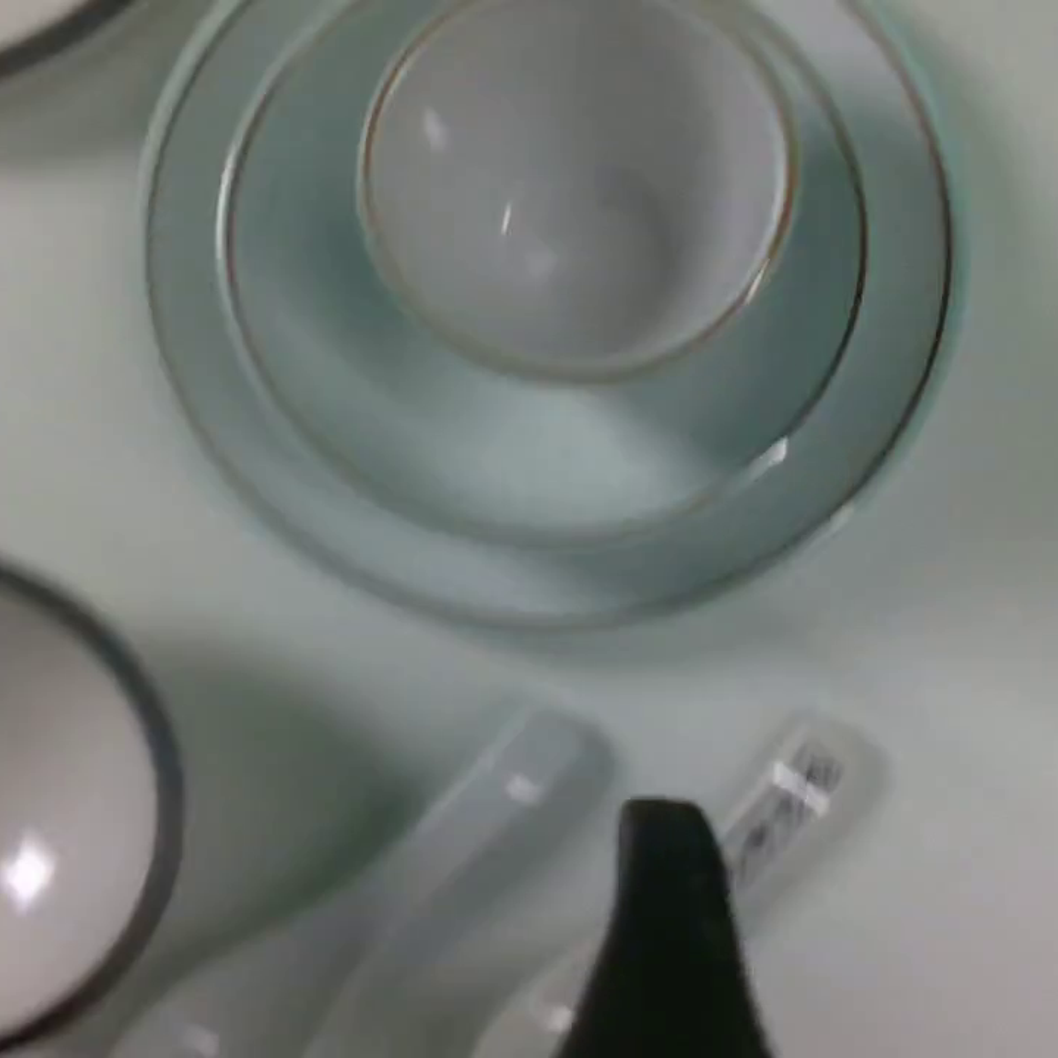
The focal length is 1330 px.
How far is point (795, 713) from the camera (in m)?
0.311
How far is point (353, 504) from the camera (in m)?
0.305
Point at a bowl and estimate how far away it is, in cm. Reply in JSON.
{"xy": [576, 197], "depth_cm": 30.6}
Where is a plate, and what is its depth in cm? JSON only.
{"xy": [857, 473], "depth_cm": 30.8}
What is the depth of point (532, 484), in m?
0.300
